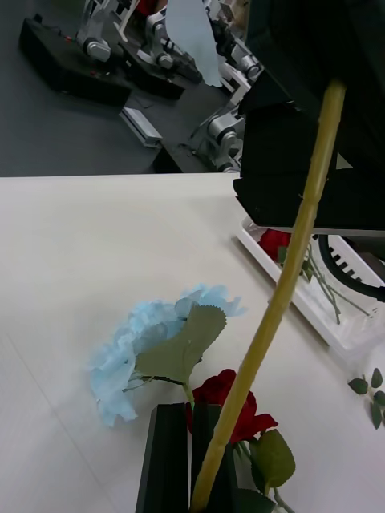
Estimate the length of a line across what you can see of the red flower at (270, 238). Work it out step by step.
Real span ≈ 4.7 cm
Edge pixels: (264, 234), (280, 246)
Apparent span = √((280 − 264)² + (246 − 234)²) = 20 px
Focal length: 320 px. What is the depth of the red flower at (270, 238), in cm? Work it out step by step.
Distance from the camera = focal length × real span / apparent span = 320 × 4.7 / 20 = 75.2 cm
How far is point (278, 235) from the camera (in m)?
0.693
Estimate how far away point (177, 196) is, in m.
0.676
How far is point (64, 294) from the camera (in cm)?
36.3
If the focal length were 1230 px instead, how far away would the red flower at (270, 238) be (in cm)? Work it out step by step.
Distance from the camera = focal length × real span / apparent span = 1230 × 4.7 / 20 = 289.1 cm
